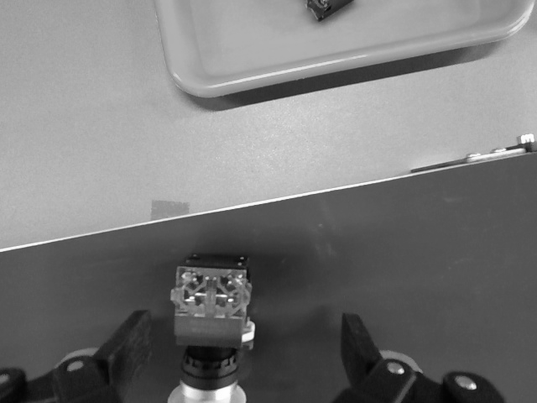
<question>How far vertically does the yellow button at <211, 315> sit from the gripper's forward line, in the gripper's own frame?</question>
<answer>Up by 1.0 centimetres.</answer>
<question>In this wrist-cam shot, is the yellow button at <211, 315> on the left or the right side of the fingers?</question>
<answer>Left.</answer>
